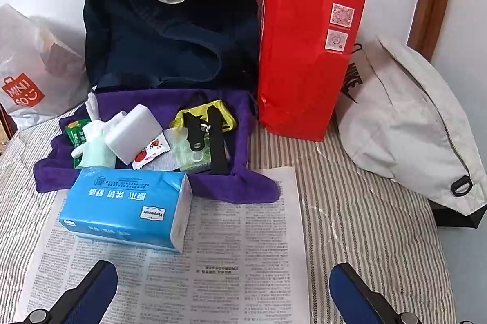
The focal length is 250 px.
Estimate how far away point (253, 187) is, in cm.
32.4
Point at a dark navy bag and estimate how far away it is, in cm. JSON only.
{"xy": [169, 11], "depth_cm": 34.9}
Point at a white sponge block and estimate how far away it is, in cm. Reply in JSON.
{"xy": [133, 132], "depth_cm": 34.2}
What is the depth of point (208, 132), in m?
0.371
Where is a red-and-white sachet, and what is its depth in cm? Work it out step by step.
Position in the image: (148, 153)
Opposite edges: (132, 162), (167, 141)
Size in the image = √((167 − 132)² + (162 − 141)²) = 41 px
Real size ≈ 6.2 cm
Depth = focal length × real size ÷ size in the image = 250 × 6.2 ÷ 41 = 37.8 cm
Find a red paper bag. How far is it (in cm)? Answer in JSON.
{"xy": [304, 49], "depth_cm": 27.4}
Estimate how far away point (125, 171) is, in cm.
29.7
